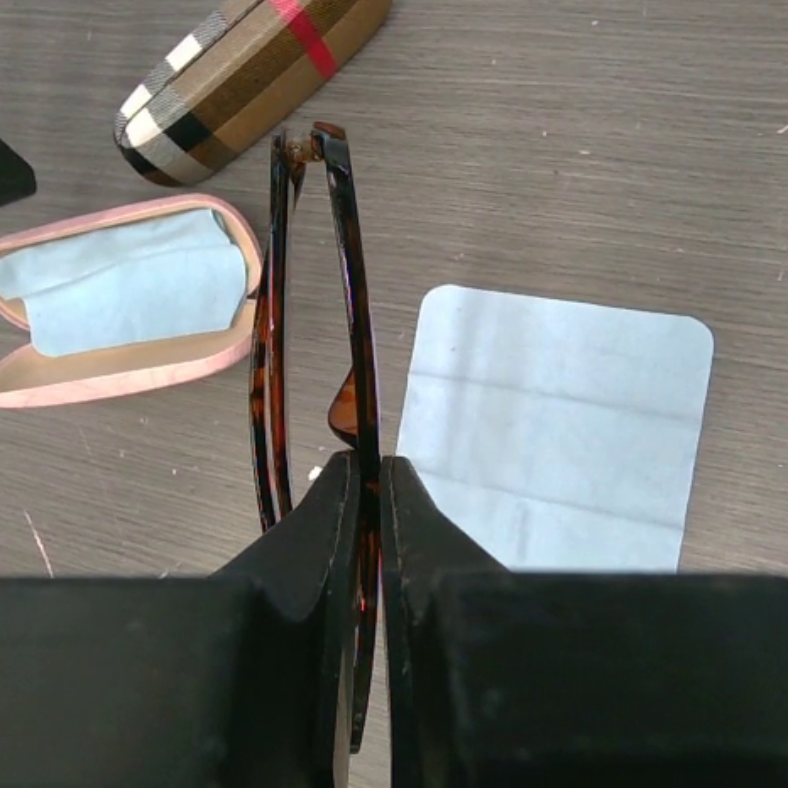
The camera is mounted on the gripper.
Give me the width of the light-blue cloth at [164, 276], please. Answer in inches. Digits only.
2.4

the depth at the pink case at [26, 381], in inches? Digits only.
13.7

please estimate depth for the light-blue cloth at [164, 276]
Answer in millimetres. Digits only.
353

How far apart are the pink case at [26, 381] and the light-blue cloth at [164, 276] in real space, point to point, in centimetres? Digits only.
9.1

